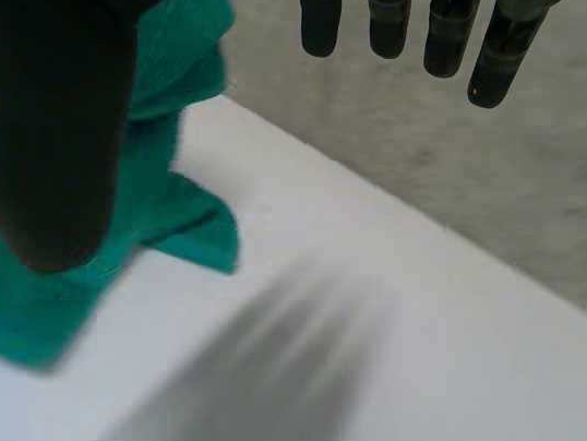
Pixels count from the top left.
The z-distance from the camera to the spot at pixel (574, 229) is 21.4 inches.
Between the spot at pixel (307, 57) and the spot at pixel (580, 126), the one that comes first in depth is the spot at pixel (580, 126).
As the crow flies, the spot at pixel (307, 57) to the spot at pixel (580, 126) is 14.8 inches.
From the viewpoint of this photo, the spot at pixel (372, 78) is 23.7 inches away.
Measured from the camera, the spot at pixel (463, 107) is 22.1 inches away.
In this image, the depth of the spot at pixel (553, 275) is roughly 22.4 inches.
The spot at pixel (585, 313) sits 22.0 inches from the camera.
